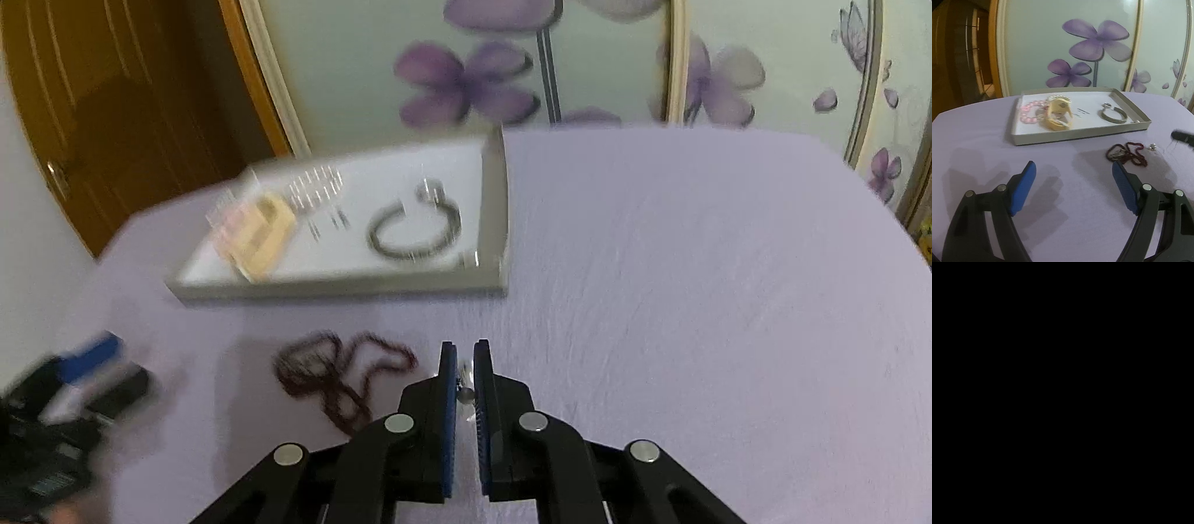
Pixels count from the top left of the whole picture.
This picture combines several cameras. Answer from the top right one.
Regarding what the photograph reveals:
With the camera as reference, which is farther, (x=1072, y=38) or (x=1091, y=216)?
(x=1072, y=38)

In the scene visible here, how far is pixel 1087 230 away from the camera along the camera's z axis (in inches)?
4.33

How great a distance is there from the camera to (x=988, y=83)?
2568mm

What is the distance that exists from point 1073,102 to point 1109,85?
1.864 feet

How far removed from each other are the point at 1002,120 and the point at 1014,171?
146 mm

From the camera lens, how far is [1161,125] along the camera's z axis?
10.74 inches

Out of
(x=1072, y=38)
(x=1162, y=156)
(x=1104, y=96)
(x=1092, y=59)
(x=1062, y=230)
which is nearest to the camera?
(x=1062, y=230)

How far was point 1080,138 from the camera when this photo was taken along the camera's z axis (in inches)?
9.01

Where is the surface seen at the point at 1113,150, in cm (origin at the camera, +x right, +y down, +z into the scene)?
(8.9, 3.5, 20.5)

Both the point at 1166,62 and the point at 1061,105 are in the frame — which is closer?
the point at 1061,105

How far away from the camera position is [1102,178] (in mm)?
166

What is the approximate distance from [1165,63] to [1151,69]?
0.681 feet

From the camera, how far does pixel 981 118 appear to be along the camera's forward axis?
0.910 feet

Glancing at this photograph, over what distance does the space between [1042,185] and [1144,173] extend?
164 millimetres

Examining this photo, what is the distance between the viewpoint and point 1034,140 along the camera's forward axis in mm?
208

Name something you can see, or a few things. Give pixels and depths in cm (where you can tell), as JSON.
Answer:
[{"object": "small ring", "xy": [1107, 104]}, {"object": "shallow grey tray", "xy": [1081, 136], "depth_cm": 22.2}, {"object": "yellow band", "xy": [1056, 116]}, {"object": "dark red bead necklace", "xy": [1127, 154]}, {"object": "silver bangle", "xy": [1113, 116]}, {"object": "pink bead bracelet", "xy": [1029, 113]}]

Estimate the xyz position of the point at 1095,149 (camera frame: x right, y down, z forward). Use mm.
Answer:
(56, 32, 210)

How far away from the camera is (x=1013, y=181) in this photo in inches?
3.25
